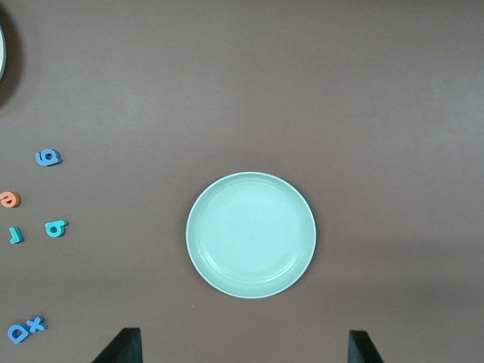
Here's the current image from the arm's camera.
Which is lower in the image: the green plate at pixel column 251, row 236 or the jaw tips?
the jaw tips
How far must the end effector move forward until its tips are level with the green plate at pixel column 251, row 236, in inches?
15.6 in
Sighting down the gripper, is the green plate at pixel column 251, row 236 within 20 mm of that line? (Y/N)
N
